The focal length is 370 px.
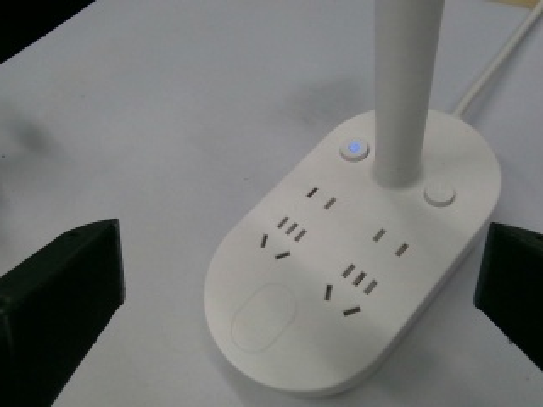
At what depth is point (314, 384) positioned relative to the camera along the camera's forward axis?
0.507ft

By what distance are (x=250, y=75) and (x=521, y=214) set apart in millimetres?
228

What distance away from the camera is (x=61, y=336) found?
6.8 centimetres

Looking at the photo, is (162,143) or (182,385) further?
(162,143)

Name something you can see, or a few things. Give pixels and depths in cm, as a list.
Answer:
- stem (408, 83): 13.9 cm
- blue-lit button (357, 150): 21.1 cm

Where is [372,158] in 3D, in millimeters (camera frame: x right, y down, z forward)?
(56, -25, 208)

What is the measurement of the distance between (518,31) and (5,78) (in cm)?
52.0

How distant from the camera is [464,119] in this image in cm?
24.5

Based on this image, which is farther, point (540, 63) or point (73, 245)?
point (540, 63)

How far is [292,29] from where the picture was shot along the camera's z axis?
342mm

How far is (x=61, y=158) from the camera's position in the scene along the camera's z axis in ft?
1.068

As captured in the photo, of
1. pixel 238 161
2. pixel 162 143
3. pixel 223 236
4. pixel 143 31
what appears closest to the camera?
pixel 223 236

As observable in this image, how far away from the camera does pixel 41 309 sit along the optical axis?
0.204ft

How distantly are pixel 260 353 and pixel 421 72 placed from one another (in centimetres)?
13.4

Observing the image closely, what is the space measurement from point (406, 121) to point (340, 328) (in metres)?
0.094

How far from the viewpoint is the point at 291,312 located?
17.2 cm

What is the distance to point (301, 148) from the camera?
0.263 m

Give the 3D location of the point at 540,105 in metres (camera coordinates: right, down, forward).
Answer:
(0.169, -0.062, 0.236)
